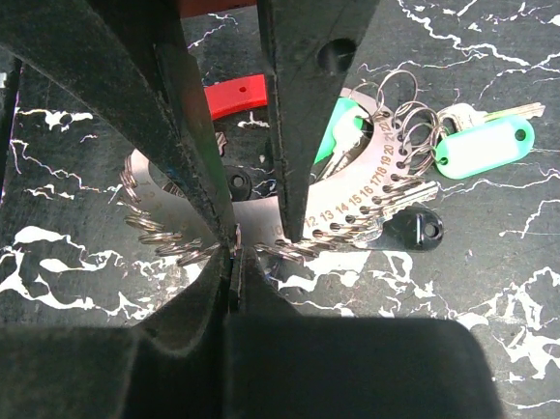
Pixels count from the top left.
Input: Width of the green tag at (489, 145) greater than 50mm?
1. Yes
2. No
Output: 2
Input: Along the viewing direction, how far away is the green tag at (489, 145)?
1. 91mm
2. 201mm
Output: 2
